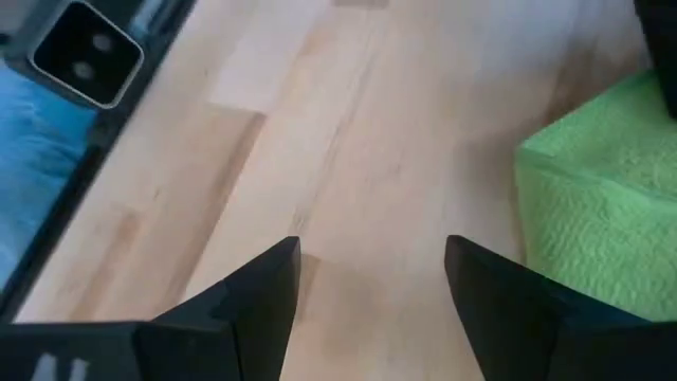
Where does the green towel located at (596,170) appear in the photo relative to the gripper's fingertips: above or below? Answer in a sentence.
The green towel located at (596,170) appears above the gripper's fingertips in the photo.
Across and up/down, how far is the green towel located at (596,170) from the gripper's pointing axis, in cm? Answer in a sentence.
Move the gripper 7.5cm to the right and 2.2cm up.
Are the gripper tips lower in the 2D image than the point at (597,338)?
No.
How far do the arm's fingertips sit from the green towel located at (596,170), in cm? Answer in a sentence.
I estimate 8.0cm.
